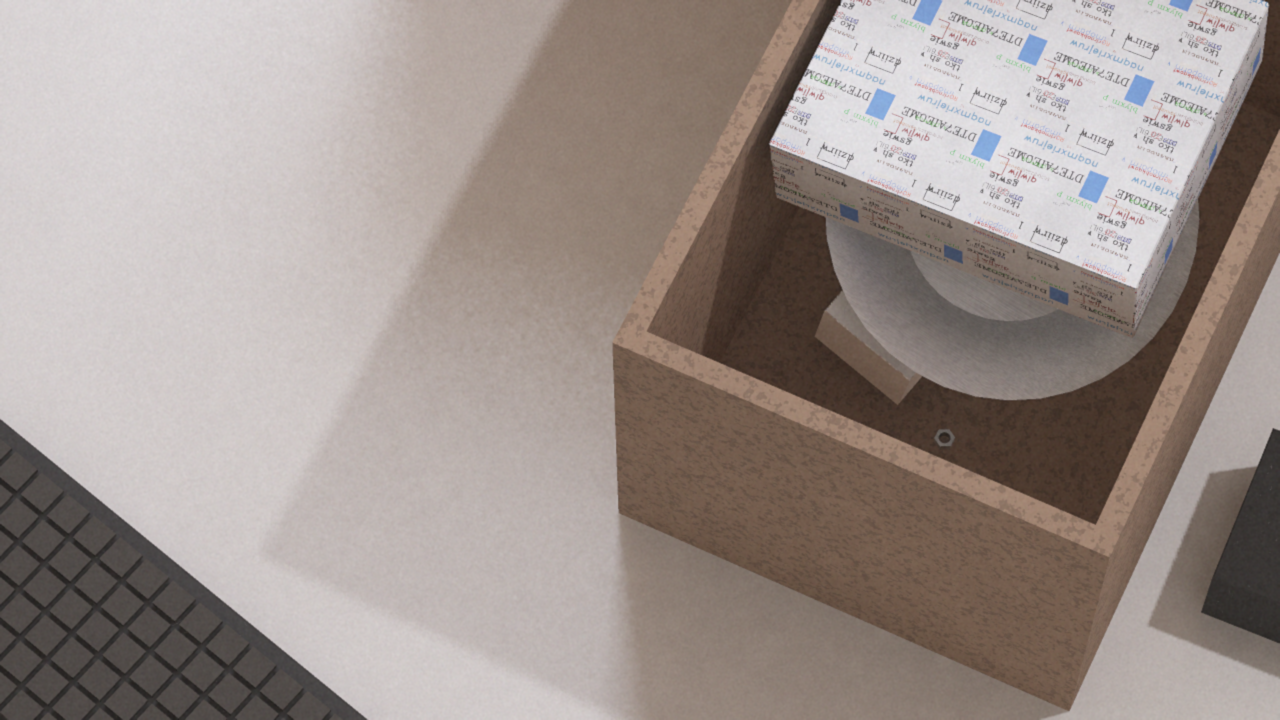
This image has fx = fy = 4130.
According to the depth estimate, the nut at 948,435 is 221 cm from the camera.
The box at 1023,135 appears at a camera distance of 204 cm.
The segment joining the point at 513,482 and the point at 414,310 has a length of 12 cm.
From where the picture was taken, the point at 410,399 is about 222 cm away.
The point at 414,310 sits 224 cm from the camera.
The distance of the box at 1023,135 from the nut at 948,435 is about 23 cm.
